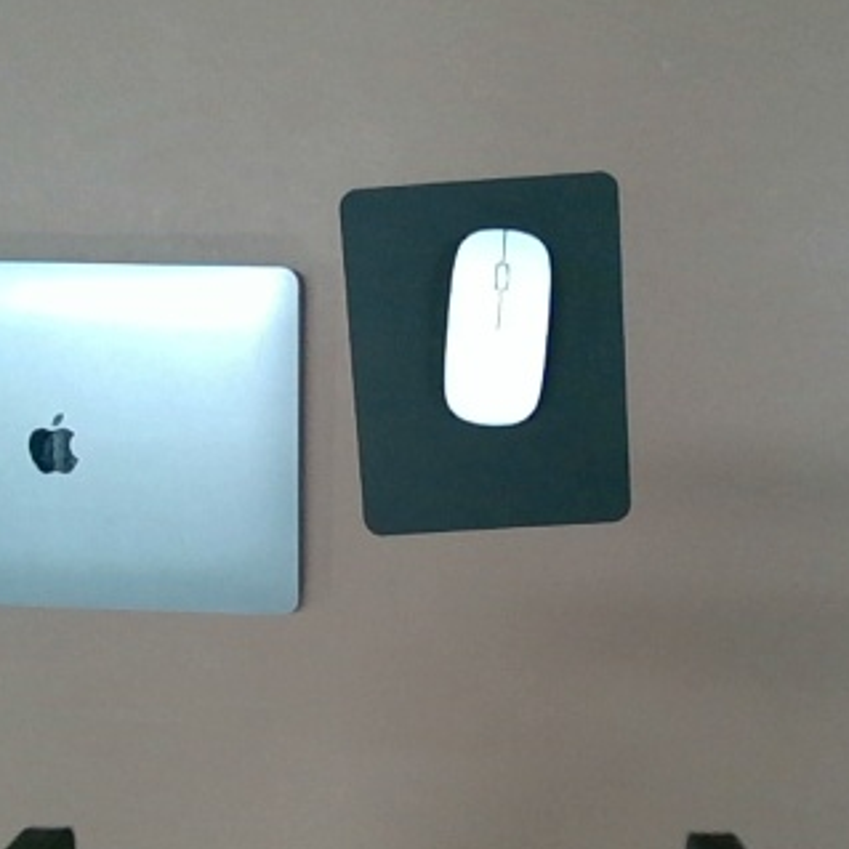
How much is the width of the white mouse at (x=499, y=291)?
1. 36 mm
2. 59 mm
2.
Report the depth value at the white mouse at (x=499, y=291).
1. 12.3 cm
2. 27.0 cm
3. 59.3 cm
3.
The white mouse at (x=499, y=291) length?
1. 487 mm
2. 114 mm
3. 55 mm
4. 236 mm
2.
